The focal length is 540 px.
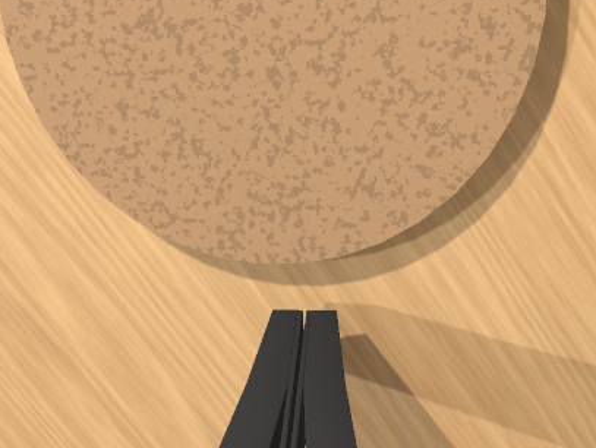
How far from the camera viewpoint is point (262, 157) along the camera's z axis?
100 mm

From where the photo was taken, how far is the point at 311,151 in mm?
98

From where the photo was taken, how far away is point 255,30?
0.305 ft

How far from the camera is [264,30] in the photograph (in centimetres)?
9.3

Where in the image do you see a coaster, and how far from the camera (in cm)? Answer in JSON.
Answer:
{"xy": [273, 5], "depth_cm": 9.1}

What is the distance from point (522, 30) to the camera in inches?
3.27

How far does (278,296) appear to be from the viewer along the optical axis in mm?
113
